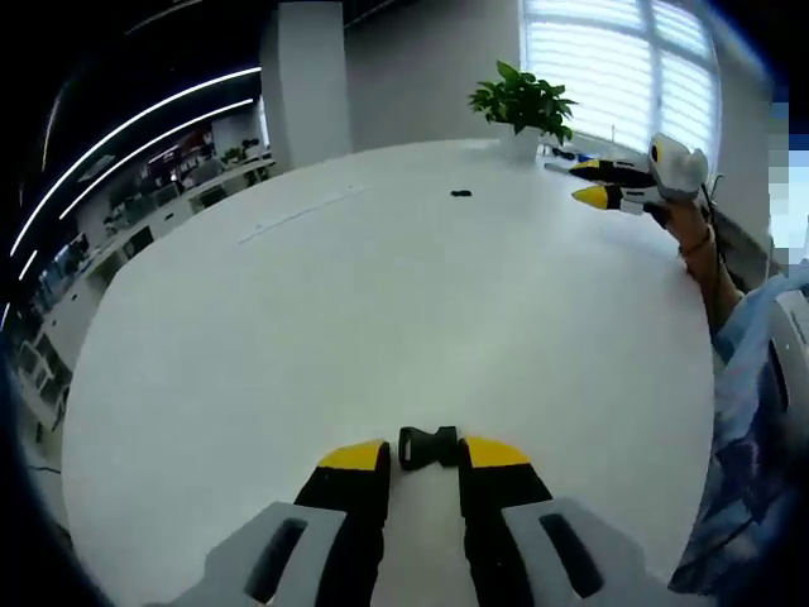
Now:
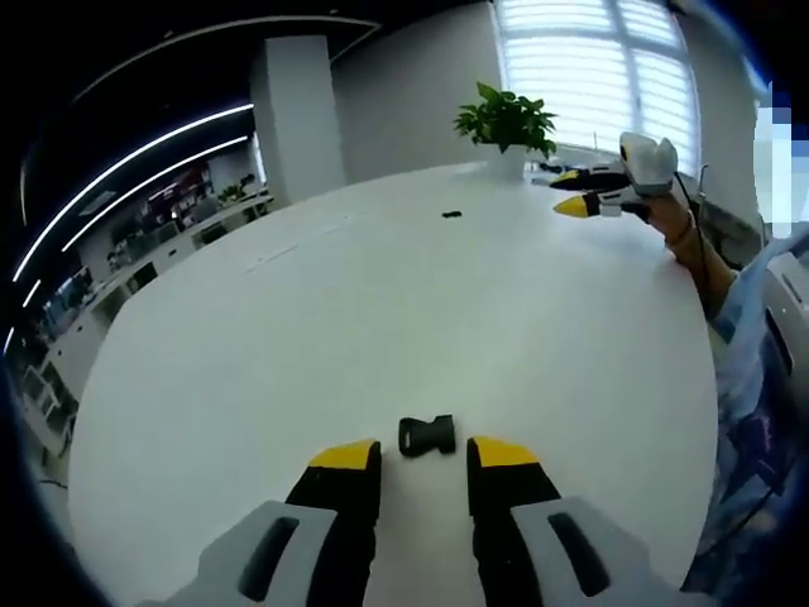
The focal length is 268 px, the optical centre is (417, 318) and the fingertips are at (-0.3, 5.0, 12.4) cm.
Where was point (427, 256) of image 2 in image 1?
[434, 238]
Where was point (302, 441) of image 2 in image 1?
[302, 437]
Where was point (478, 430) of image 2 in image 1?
[472, 431]
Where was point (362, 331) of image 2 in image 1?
[360, 320]
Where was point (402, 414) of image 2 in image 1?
[403, 421]
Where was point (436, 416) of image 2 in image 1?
[439, 427]
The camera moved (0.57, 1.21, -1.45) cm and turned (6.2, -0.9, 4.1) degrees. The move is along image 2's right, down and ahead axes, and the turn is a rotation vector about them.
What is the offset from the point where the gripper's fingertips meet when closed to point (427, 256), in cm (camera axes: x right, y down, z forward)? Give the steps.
In image 1: (434, 238)
Lens distortion: too large to triangulate
Estimated depth ~ 30.8 cm
Right of the camera ~ 1.2 cm
Down from the camera ~ -7.3 cm
Offset = (right, down, depth) - fingertips = (1.2, -7.3, 30.8) - (-0.3, 5.0, 12.4) = (1.5, -12.3, 18.4) cm
Between the fingers? no
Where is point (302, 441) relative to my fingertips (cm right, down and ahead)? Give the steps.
In image 1: (302, 437)
Lens distortion: significant, but it mostly cancels in the depth
With the camera's turn undone = (302, 437) rotated by (-6.2, 0.9, -4.1) degrees = (311, 481)
Parallax in y = 481 - 441 = 40 px
Pixels from centre = 481 - 318 = 163 px
Depth = (focal length * move down - pixels from centre * move ahead) / parallax = (268 * 1.21 - 163 * (-1.45)) / 40 = (324.28 - (-236.35)) / 40 = 560.63 / 40 = 14.0 cm
Right of the camera ~ -7.0 cm
Down from the camera ~ 7.5 cm
Offset = (right, down, depth) - fingertips = (-7.0, 7.5, 14.0) - (-0.3, 5.0, 12.4) = (-6.7, 2.5, 1.6) cm
Between the fingers? no
